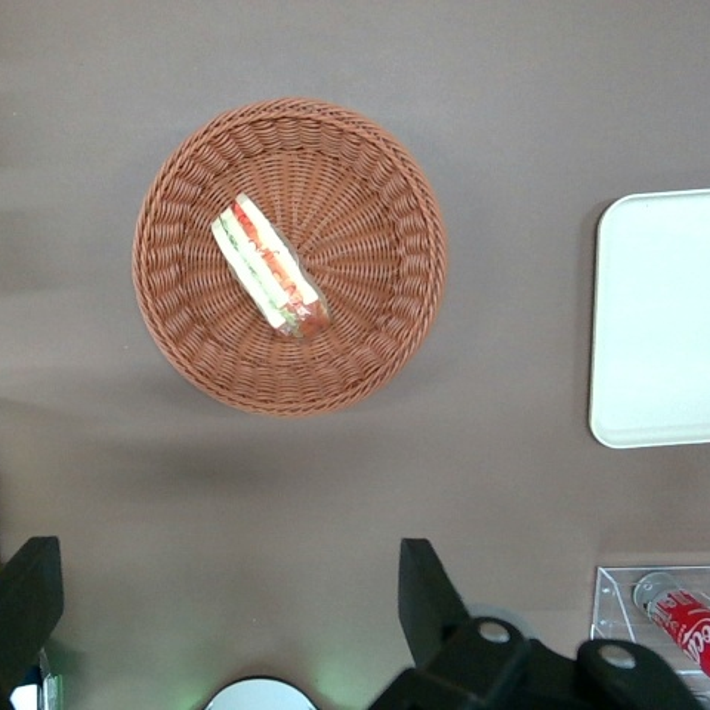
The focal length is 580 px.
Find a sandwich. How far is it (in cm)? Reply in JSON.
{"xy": [271, 269], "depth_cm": 49.1}
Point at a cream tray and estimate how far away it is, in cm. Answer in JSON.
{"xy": [673, 317], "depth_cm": 59.6}
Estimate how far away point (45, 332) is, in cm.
61.1
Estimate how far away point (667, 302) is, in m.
0.593
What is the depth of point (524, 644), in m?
0.101
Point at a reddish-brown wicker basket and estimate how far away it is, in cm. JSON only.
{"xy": [187, 327], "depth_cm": 58.2}
